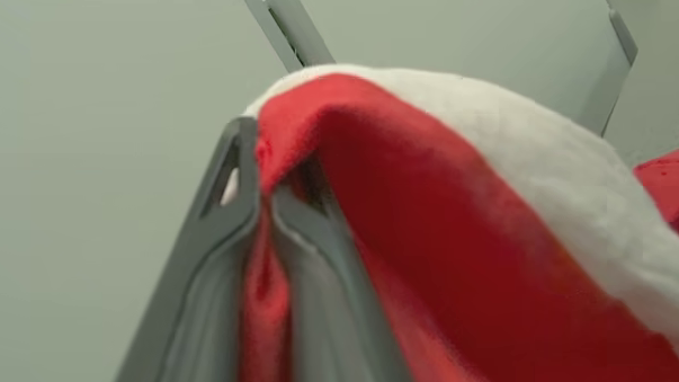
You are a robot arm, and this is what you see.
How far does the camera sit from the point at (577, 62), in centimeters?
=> 132.1 centimeters
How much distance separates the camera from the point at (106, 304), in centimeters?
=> 53.7 centimeters
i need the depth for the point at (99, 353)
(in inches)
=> 20.9 inches
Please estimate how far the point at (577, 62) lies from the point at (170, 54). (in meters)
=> 1.046 meters
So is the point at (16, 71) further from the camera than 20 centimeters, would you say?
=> Yes
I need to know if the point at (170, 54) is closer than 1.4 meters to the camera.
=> Yes
